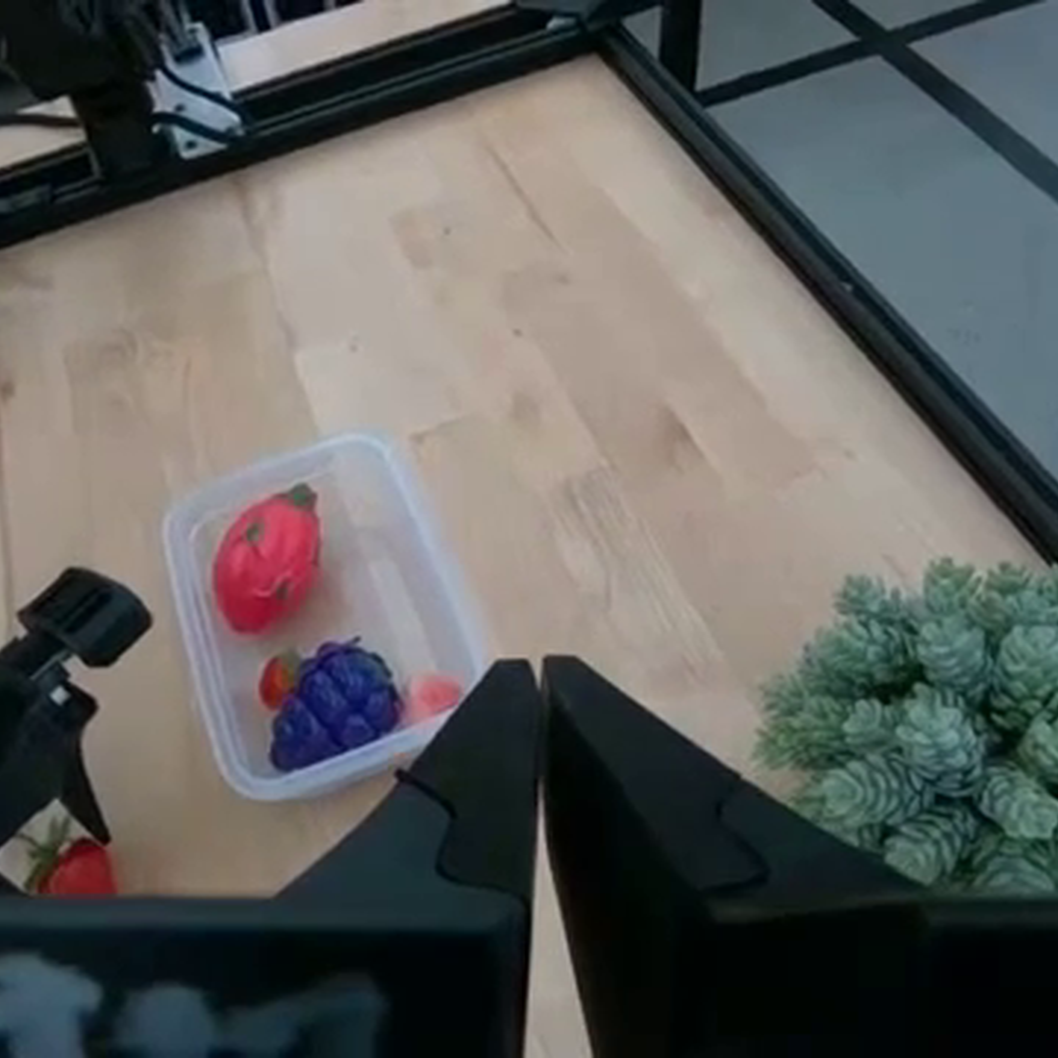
Q: in the photo, does the small strawberry at x=72, y=871 have to go down or up to get to the red fruit at x=263, y=562?
[1] down [2] up
A: [2]
Q: From the camera's view, to reach the red fruit at x=263, y=562, which way must the small strawberry at x=72, y=871 travel horizontally?
[1] right [2] left
A: [1]
Q: is the red fruit at x=263, y=562 less than 0.097 m across
[1] Yes [2] No
A: [1]
